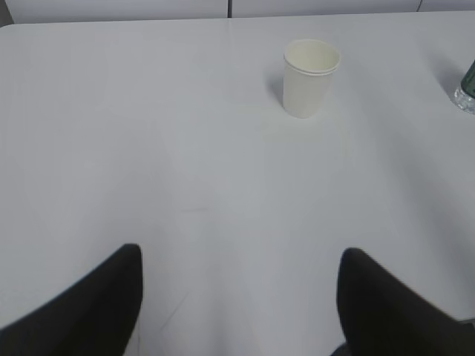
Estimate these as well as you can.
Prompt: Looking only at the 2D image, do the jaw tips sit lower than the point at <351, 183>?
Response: yes

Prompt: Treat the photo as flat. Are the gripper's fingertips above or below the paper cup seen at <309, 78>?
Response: below

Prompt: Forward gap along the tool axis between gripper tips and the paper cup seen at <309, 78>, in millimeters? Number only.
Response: 355

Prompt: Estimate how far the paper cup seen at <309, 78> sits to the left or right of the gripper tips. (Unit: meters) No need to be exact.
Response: 0.08 to the right

